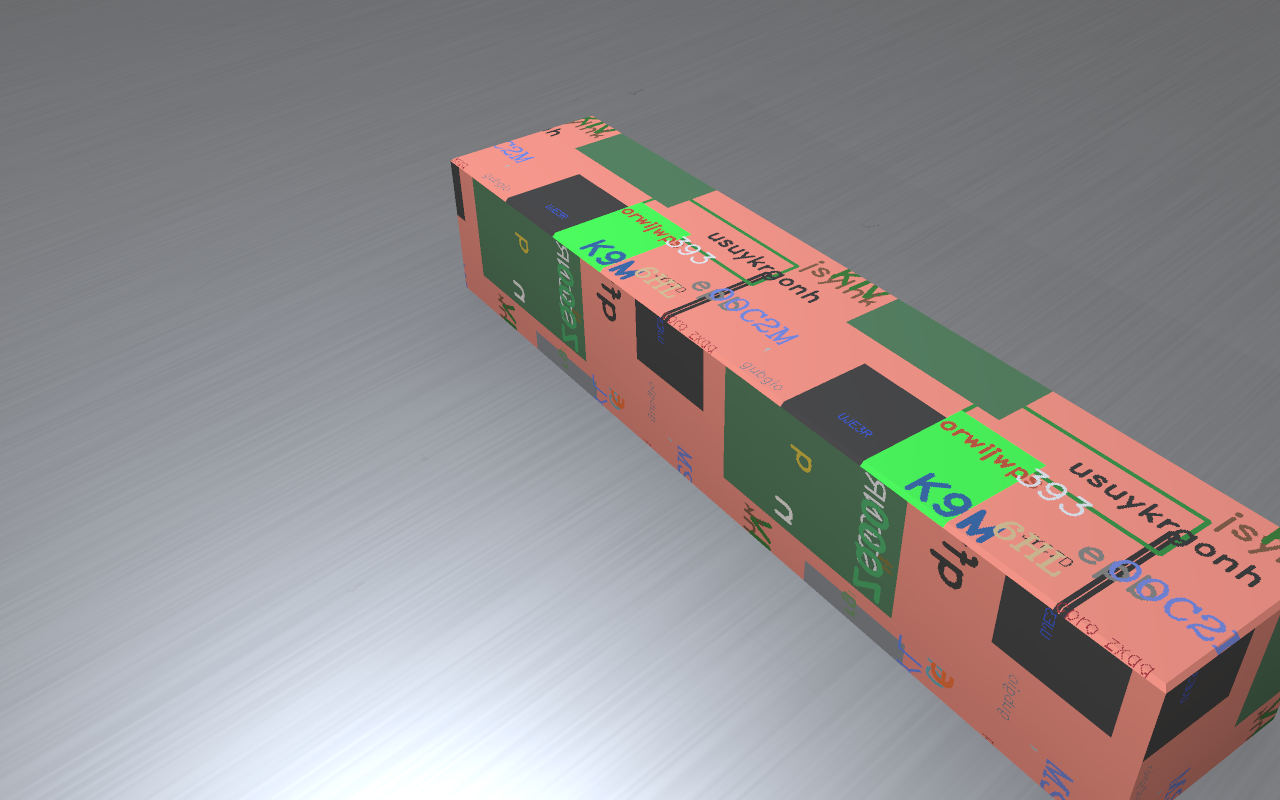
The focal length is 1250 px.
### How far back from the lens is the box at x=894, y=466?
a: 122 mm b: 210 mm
b

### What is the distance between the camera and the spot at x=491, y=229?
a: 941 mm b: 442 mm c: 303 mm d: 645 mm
c

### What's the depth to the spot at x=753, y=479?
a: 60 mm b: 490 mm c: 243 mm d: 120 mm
c

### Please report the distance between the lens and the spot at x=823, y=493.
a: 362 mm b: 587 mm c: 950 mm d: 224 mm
d

